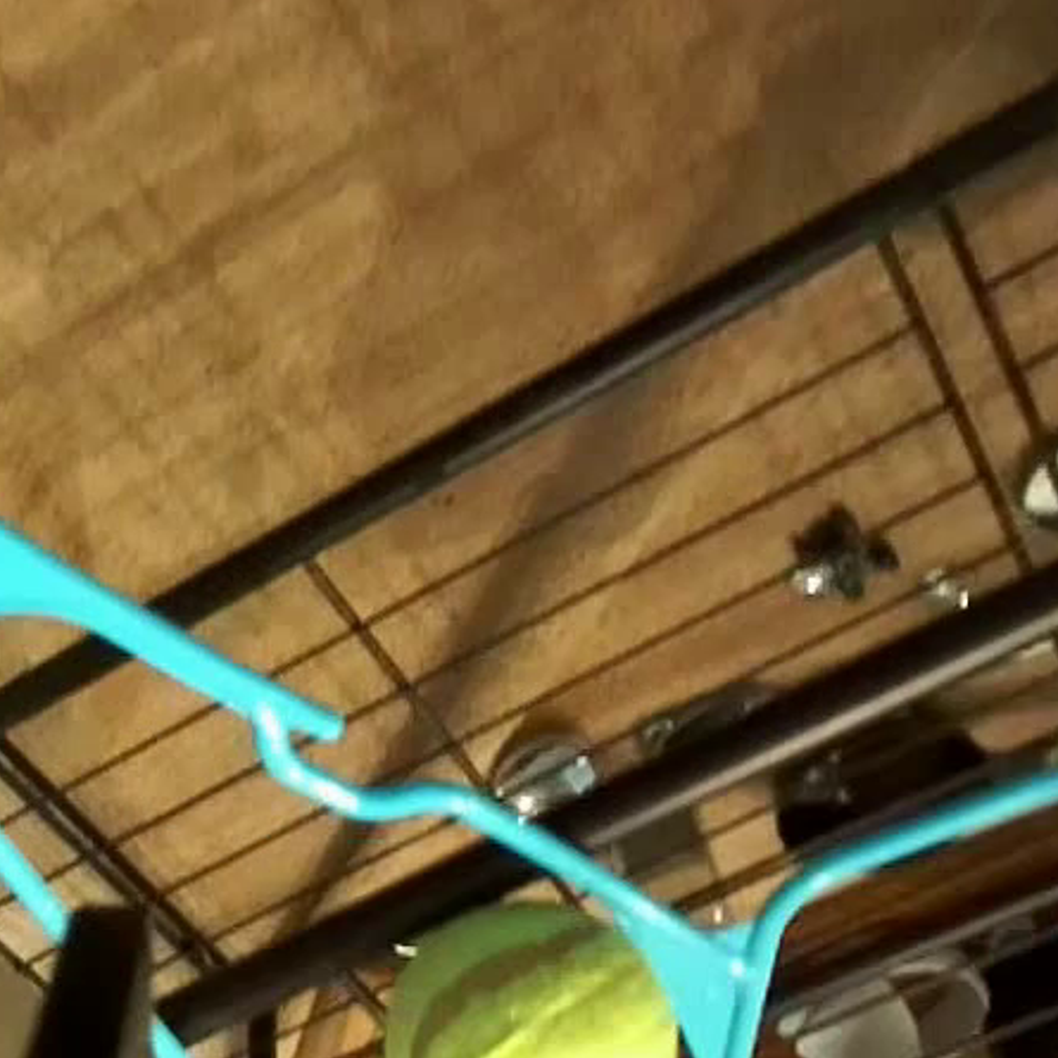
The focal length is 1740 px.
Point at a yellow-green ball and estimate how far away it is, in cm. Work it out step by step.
Pixel: (529, 1018)
Edges: (386, 1046), (676, 1046)
Apparent size = 676 - 386 = 290 px
Real size ~ 6.3 cm
Depth = focal length * real size / apparent size = 1740 * 6.3 / 290 = 37.8 cm
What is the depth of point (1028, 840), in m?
0.79
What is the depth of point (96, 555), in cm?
70.1
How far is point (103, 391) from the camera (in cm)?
65.4
